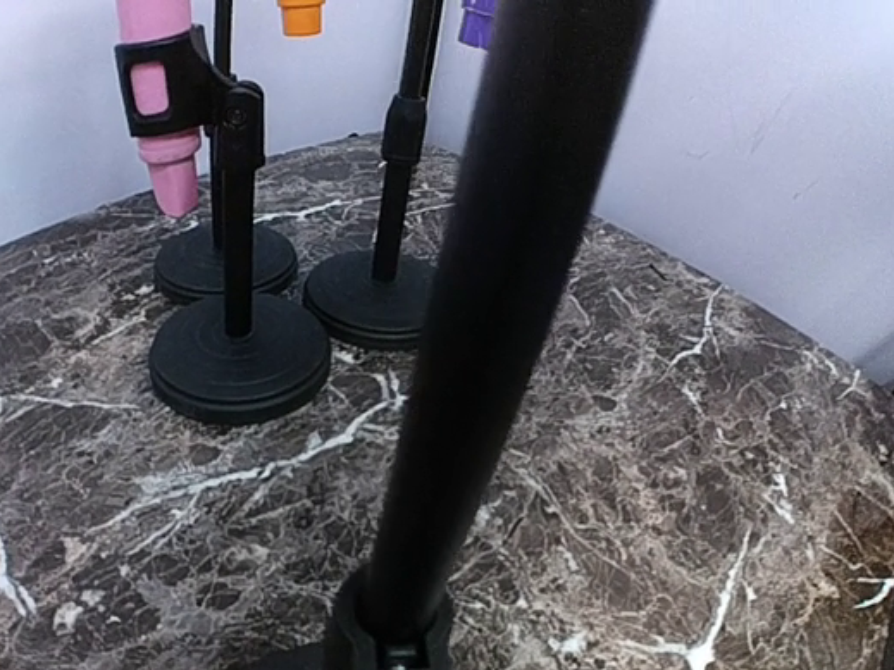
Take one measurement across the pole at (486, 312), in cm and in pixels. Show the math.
Real size ~ 1.0 cm
Edges: (433, 298), (547, 330)
Size in pixels = sqrt((547 - 433)**2 + (330 - 298)**2) = 118 px
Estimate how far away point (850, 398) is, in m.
0.422
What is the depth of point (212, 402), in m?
0.306
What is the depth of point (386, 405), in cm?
34.1
